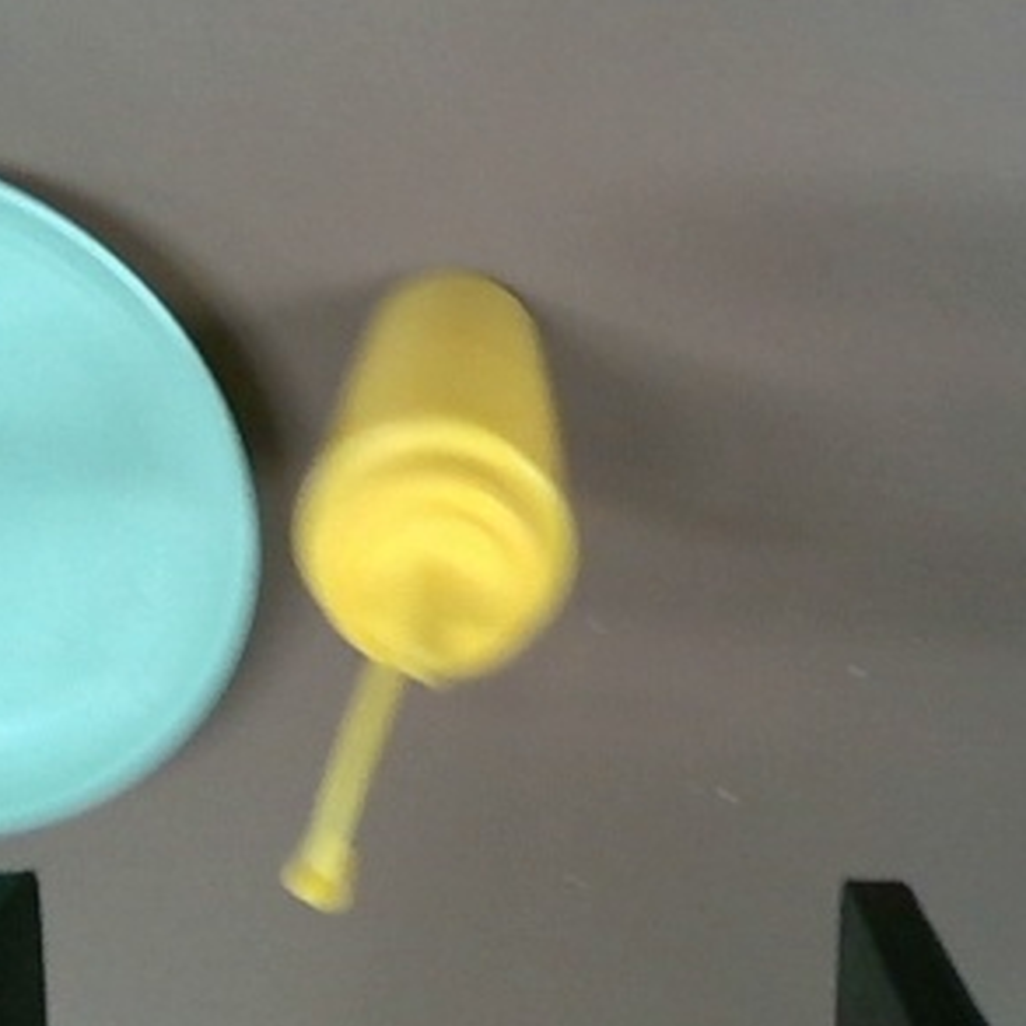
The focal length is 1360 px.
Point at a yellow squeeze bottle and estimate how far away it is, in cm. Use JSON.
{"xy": [432, 516], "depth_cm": 22.9}
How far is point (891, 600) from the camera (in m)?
0.401
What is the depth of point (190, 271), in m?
0.368
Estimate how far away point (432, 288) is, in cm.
34.6
